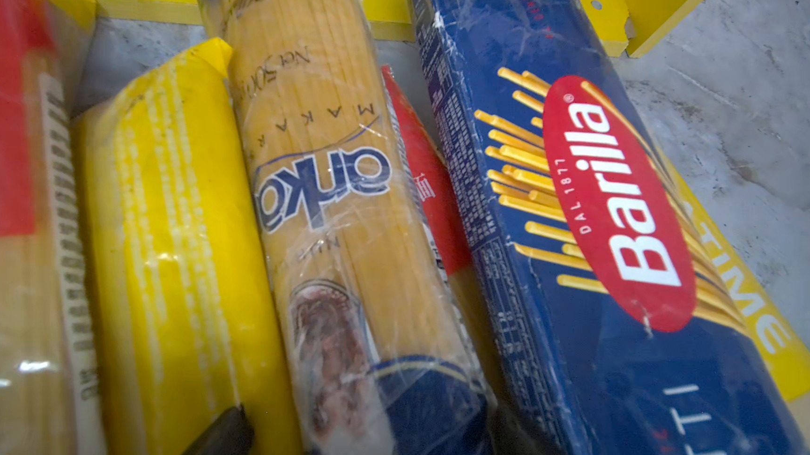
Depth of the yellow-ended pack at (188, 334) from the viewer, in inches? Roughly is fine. 4 in
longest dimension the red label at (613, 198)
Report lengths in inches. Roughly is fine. 4 in
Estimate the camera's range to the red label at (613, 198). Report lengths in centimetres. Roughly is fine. 10 cm
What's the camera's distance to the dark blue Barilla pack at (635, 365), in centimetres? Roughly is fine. 9 cm
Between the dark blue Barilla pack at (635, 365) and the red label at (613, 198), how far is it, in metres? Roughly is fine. 0.05 m
